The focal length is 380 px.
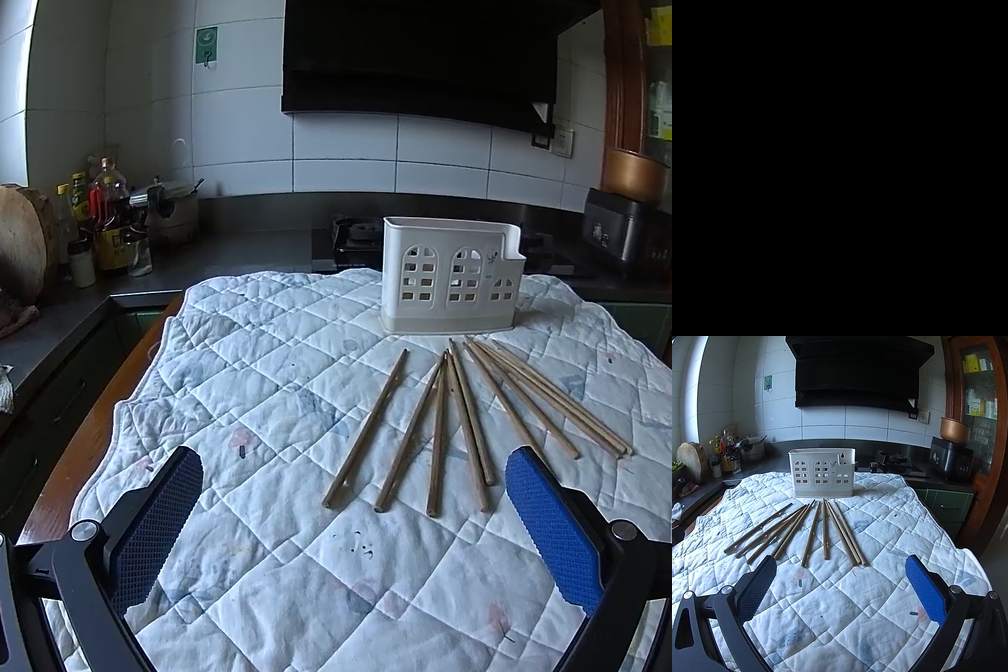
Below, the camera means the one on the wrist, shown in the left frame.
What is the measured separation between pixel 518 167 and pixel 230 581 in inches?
54.81

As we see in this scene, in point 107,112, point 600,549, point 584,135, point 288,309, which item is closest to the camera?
point 600,549

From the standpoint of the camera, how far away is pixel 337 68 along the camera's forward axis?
89.2 centimetres

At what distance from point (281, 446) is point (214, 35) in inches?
48.64

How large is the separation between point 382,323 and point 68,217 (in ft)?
2.791

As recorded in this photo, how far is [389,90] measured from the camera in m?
0.952

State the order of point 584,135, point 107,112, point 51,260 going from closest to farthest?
point 51,260
point 107,112
point 584,135

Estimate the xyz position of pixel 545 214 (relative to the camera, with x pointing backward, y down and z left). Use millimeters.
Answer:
(-1185, -448, -762)

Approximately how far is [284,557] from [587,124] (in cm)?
159.9

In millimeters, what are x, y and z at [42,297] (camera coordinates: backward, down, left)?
(-691, -93, 694)

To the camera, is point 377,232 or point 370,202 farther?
point 370,202

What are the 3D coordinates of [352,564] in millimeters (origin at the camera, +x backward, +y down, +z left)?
(-209, 145, -9)

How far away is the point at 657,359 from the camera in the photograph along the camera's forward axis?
421mm

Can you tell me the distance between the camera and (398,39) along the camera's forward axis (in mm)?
846

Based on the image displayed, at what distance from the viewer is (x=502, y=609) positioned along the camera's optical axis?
6.66 inches

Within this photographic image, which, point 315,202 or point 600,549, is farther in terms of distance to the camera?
point 315,202

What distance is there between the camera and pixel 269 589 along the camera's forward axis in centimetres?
19.2

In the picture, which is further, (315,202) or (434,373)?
(315,202)

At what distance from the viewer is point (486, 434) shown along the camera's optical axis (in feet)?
1.033

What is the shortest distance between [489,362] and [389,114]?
37.88 inches

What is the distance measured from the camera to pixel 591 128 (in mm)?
1043

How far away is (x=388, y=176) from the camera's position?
1.142m

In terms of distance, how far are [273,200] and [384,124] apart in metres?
0.433
